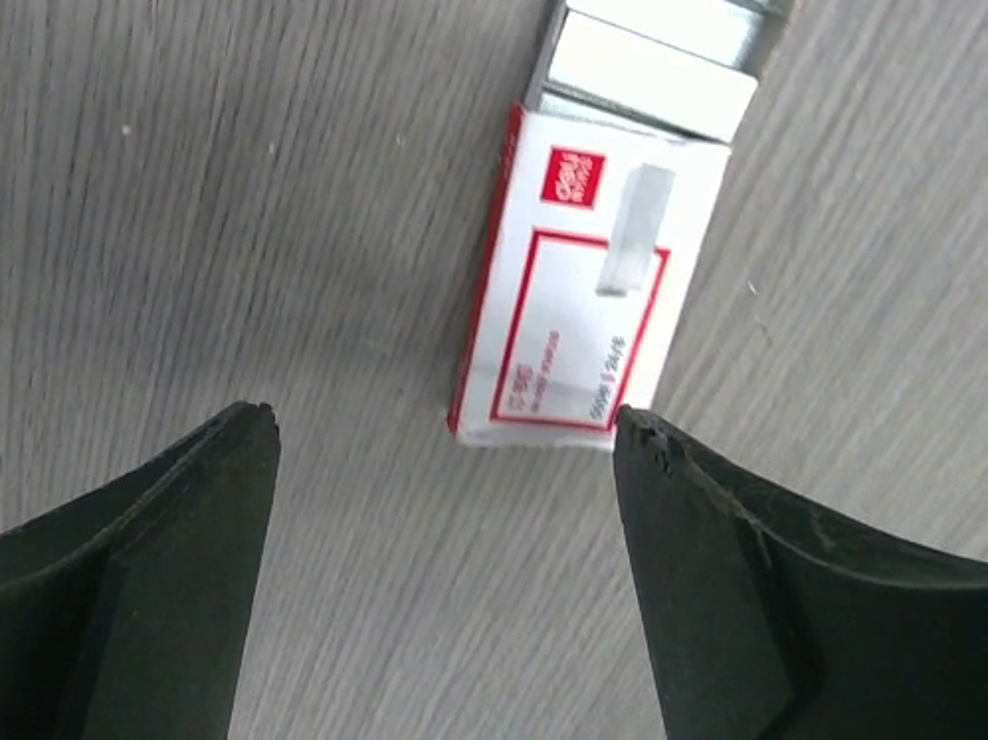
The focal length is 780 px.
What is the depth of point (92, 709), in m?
0.075
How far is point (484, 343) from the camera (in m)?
0.151
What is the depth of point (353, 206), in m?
0.148
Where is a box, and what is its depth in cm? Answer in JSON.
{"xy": [600, 206], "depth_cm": 14.0}
